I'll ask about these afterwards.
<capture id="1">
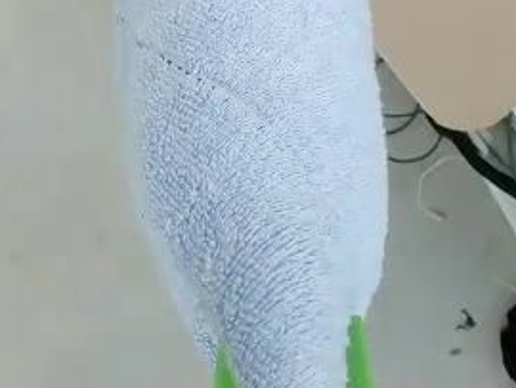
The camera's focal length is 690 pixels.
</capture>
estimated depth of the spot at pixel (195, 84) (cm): 14
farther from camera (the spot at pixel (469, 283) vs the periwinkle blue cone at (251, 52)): spot at pixel (469, 283)
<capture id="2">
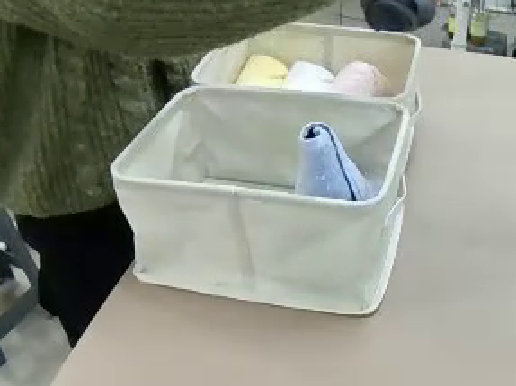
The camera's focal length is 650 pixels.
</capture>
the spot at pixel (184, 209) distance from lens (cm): 64
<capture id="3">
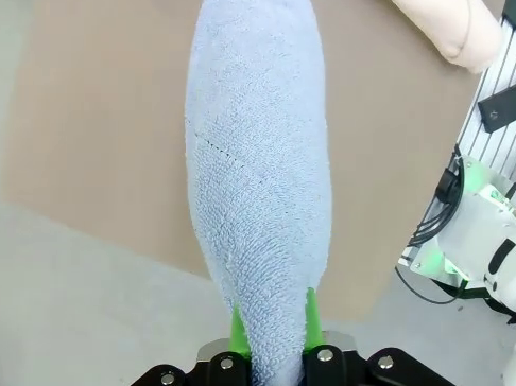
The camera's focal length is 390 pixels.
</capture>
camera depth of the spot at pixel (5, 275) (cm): 148
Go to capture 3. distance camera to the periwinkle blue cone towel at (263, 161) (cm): 14
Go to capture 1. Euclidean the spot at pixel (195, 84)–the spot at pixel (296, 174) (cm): 3
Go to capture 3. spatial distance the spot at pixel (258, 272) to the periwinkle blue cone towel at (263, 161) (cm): 4
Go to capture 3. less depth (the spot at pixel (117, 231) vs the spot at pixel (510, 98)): spot at pixel (117, 231)
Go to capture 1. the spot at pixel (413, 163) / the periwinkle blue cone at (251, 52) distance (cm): 142
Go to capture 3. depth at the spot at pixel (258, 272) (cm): 13
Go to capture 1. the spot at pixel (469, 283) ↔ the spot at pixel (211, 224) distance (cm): 163
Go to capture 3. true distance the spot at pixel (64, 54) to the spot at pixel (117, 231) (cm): 25
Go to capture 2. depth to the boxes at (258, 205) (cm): 60
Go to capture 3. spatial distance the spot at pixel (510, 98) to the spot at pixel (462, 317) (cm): 136
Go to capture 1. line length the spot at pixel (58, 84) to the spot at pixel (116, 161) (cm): 20
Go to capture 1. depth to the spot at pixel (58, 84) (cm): 132
